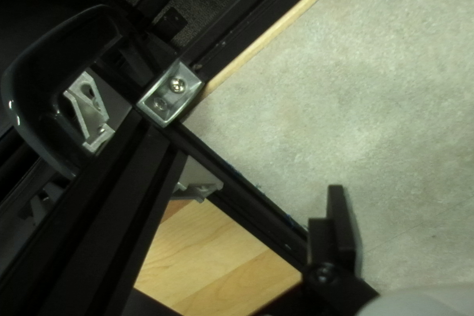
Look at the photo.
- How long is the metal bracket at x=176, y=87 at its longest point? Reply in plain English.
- The real-world length of the metal bracket at x=176, y=87 comes to approximately 34 mm.
